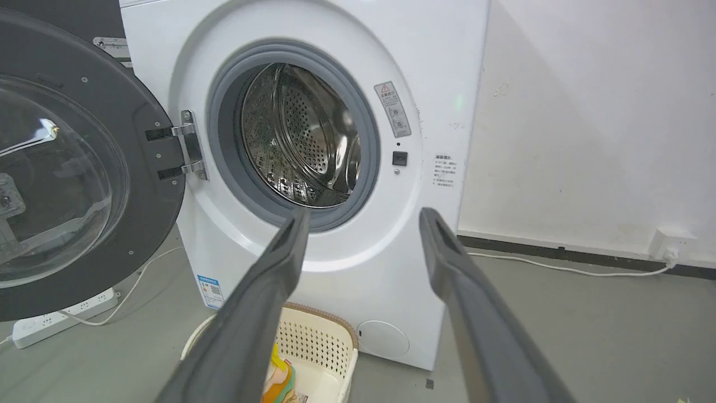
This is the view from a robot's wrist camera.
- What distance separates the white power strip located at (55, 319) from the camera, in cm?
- The white power strip located at (55, 319) sits about 69.3 centimetres away.
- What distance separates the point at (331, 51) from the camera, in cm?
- The point at (331, 51) sits about 38.6 centimetres away.
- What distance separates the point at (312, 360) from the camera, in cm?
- The point at (312, 360) sits about 59.7 centimetres away.
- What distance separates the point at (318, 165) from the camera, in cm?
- The point at (318, 165) sits about 88.6 centimetres away.
